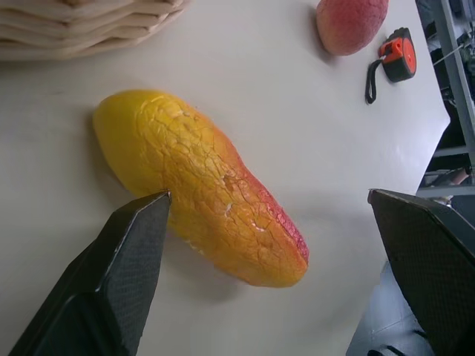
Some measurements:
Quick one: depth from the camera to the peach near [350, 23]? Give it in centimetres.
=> About 25.4 centimetres from the camera.
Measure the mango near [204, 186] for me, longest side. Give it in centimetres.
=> It measures roughly 11.3 centimetres.
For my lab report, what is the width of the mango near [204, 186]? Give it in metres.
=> 0.040 metres wide.
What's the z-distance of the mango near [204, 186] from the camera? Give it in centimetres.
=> Approximately 10.8 centimetres.
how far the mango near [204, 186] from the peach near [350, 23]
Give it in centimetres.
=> I get 23.1 centimetres.
